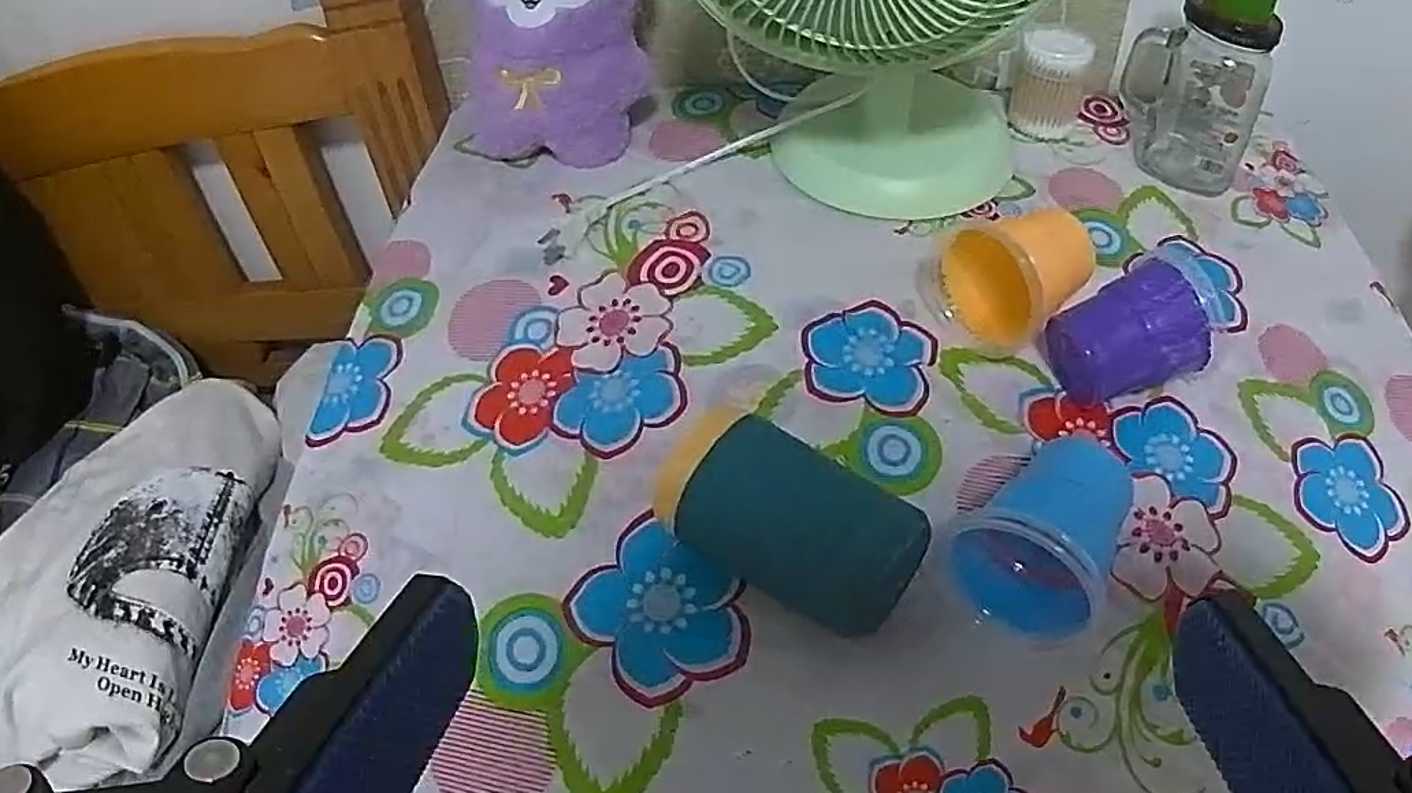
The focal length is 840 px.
Which side should I shove the orange cup at (1018, 264) from, right or left, so it slides out of the frame across the closer side edge? Answer: left
To shift a zoomed-in viewing window from the purple plush rabbit over to the dark teal cup at (806, 531), would the window move left or right? Answer: right
If the orange cup at (1018, 264) were shoved to the right across the picture, would it head toward the edge or the middle? Answer: the edge
If a crop box centered on the purple plush rabbit were slid until it was centered on the blue cup at (1039, 538), would it slide left or right? Answer: right
When a scanner sweeps this picture from top to bottom, does it reach the purple plush rabbit earlier than the dark teal cup at (806, 531)? Answer: yes
Is the cotton-swab jar most distant from the right or left edge of the photo? Answer: left
